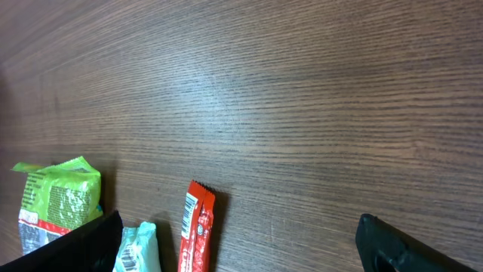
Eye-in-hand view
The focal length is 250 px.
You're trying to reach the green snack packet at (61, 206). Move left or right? left
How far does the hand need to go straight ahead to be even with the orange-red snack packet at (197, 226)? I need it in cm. approximately 6.4cm
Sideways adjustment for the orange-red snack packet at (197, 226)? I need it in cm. 3.1cm to the left
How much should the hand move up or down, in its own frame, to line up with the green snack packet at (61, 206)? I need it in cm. 9.6cm down
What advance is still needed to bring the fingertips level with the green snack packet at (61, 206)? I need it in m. approximately 0.120m
